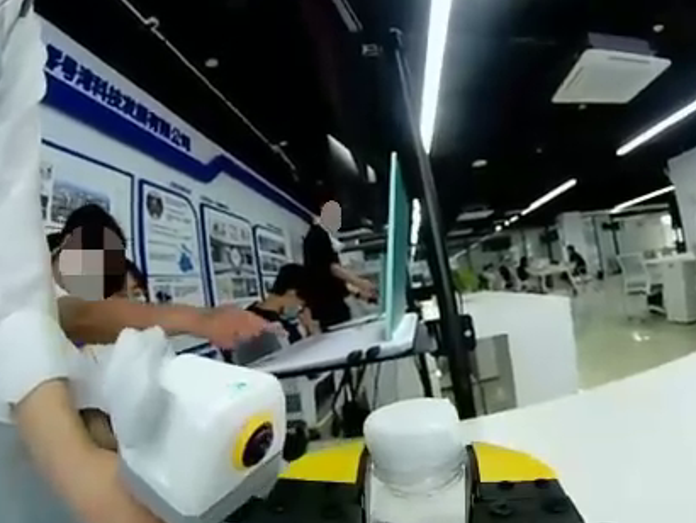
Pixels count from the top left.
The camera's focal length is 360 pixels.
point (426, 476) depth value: 0.094 metres
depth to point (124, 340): 0.119 metres
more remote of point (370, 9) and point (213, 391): point (370, 9)
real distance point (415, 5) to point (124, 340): 2.498 metres
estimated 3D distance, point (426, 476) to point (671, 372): 0.576 metres
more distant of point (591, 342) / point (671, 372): point (591, 342)
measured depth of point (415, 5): 1.878 metres
